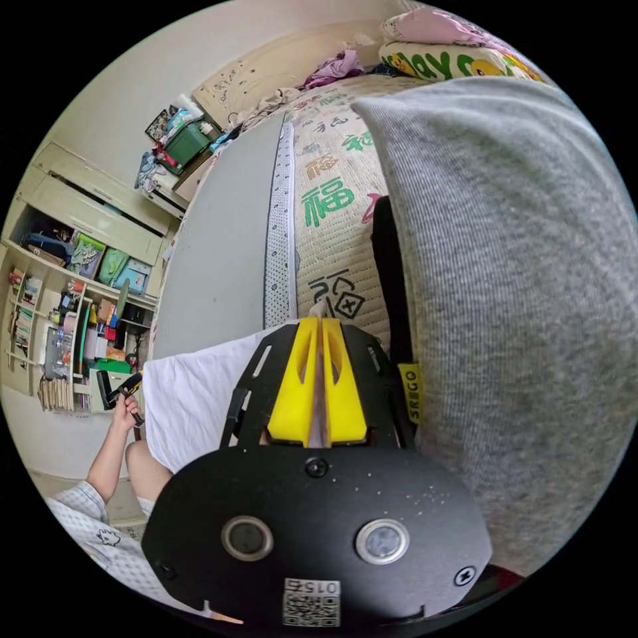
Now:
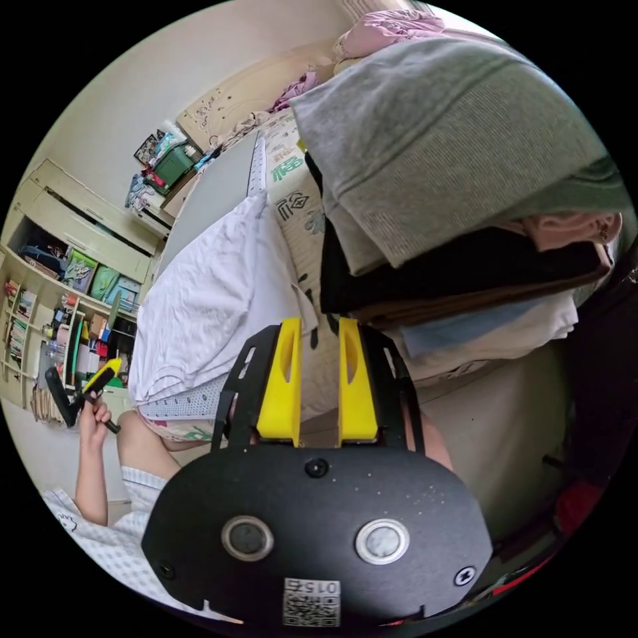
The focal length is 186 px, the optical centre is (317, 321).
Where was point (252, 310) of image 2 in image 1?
hidden
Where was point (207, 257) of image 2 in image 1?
[215, 347]
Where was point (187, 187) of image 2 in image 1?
[202, 169]
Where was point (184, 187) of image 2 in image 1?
[199, 169]
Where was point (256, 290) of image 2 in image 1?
hidden
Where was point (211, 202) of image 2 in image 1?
[219, 219]
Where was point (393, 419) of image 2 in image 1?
on the gripper
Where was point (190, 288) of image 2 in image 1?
[199, 380]
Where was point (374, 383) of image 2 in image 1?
on the gripper
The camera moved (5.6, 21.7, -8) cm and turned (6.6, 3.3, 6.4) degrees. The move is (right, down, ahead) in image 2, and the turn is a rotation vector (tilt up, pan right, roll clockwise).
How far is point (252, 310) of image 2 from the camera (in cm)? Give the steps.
In image 1: hidden, so can't triangulate
Estimated depth ≈ 25.1 cm
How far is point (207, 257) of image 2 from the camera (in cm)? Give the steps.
In image 1: (215, 347)
Lens distortion: too large to triangulate
Estimated depth ≈ 32.8 cm
